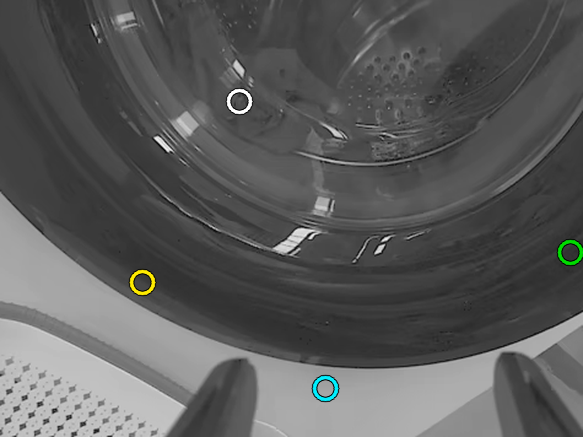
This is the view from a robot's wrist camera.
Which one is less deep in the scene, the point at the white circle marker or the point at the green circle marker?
the point at the green circle marker
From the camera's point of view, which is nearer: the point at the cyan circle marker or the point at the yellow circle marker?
the point at the yellow circle marker
